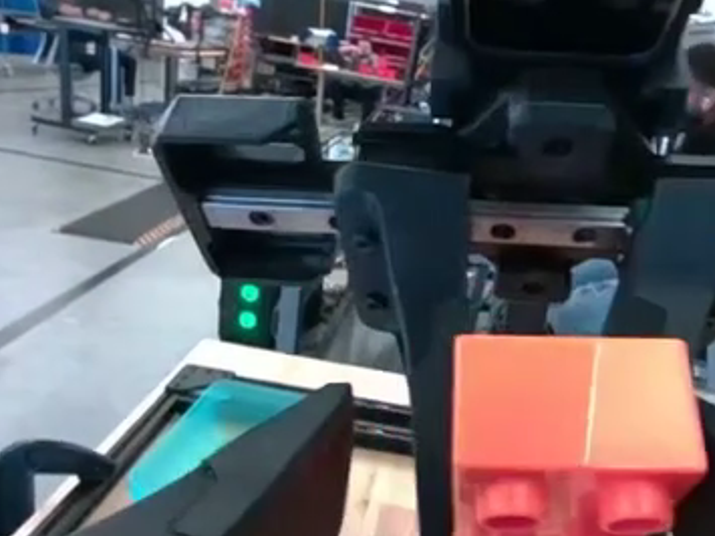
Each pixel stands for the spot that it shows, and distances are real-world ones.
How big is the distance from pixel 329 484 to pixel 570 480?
3.3 cm

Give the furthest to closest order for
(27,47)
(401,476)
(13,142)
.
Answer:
1. (27,47)
2. (13,142)
3. (401,476)

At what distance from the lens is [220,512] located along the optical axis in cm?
6.5

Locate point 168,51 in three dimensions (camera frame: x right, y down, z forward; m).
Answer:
(-1.539, -1.790, 5.783)

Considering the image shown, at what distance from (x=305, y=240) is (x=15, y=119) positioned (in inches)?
261.05

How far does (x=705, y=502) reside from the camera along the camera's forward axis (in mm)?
79

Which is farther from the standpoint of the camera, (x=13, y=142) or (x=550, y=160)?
(x=13, y=142)

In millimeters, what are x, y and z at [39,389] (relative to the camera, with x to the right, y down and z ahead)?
(-1077, 422, 2381)

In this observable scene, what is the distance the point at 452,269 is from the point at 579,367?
76 mm

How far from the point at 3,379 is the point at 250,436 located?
2.650 meters

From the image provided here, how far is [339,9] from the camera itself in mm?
5387

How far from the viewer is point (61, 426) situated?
85.81 inches

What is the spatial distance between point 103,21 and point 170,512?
6.360 meters

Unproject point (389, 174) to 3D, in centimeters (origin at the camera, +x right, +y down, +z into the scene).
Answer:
(0.8, -2.3, 16.3)

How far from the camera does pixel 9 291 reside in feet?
10.266

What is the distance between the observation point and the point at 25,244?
3691 millimetres

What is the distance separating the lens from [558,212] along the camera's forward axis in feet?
0.575

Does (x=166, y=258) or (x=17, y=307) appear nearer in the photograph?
(x=17, y=307)

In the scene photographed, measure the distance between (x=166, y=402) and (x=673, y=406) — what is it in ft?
2.376

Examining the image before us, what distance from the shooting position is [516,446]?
3.23 inches

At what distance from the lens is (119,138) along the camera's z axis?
616.6cm

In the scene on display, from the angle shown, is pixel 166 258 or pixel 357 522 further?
pixel 166 258

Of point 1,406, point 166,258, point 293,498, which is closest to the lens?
point 293,498
